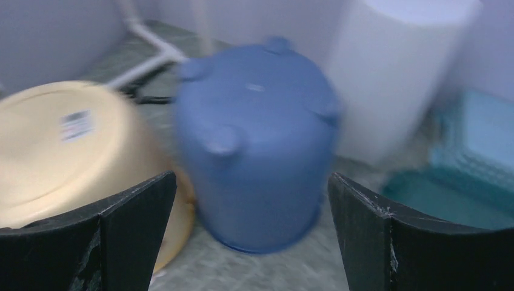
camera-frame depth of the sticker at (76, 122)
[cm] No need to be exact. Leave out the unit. 29
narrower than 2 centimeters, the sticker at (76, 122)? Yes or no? no
